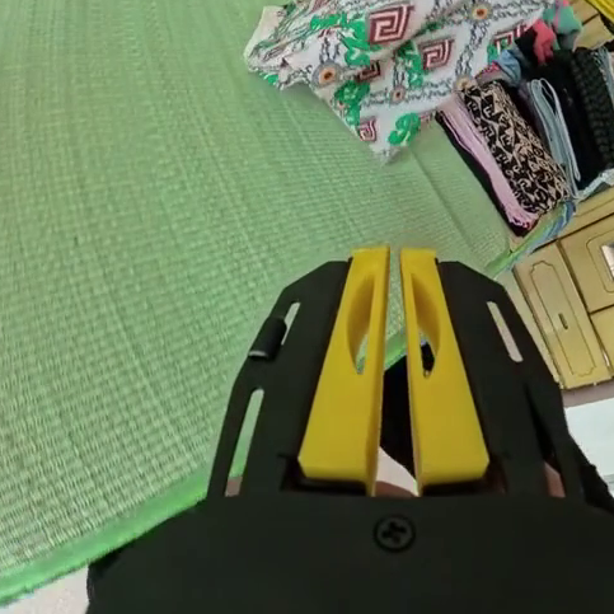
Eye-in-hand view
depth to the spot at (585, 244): 101 centimetres
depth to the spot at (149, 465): 21 centimetres
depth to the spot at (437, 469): 6 centimetres
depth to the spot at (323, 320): 9 centimetres
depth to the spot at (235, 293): 26 centimetres
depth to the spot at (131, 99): 26 centimetres
